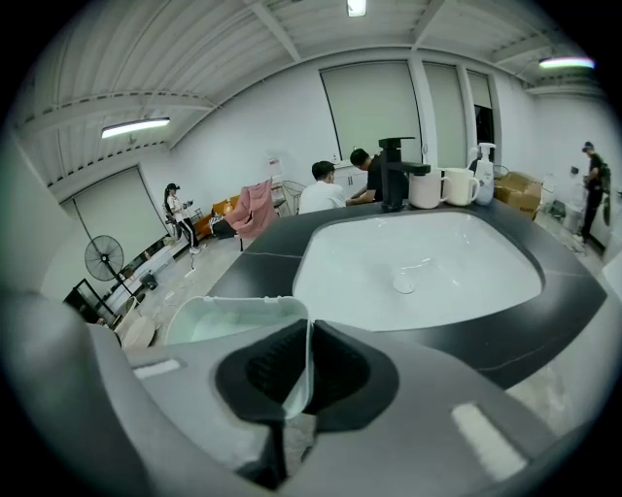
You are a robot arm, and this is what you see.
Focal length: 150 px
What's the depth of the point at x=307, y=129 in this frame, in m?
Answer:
I'd say 2.16 metres.
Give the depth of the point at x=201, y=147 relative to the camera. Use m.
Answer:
2.49 metres or so.
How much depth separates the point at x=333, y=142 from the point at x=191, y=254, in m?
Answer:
I'd say 0.43 metres.
